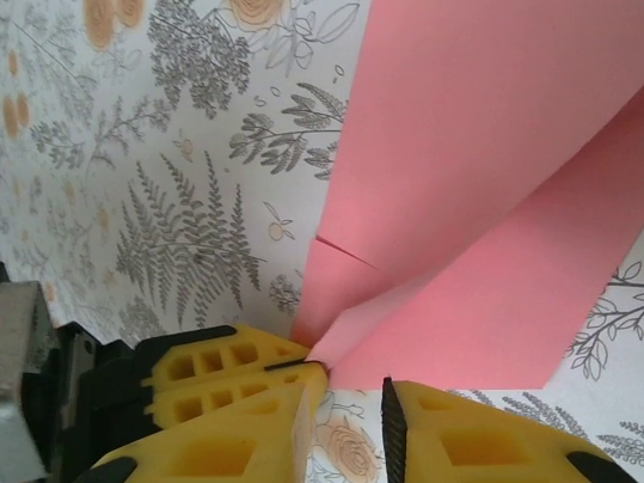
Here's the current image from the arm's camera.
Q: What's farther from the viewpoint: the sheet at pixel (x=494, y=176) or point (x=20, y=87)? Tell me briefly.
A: Probably point (x=20, y=87).
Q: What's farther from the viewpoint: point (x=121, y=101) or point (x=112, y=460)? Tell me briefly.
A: Probably point (x=121, y=101).
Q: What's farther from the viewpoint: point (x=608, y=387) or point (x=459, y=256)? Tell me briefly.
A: Probably point (x=459, y=256).
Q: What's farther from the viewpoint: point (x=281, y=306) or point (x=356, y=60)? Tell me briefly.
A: Probably point (x=281, y=306).
